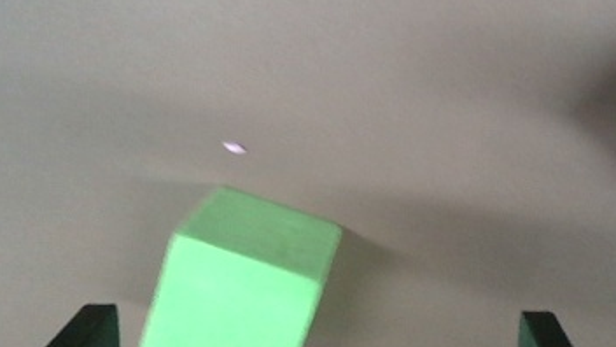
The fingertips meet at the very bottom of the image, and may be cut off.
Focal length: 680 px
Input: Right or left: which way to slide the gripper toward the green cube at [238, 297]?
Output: left
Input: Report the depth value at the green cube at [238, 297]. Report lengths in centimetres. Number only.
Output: 25.5
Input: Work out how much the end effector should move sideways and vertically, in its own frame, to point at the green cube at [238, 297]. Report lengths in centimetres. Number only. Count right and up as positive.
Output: [-3.6, -2.4]
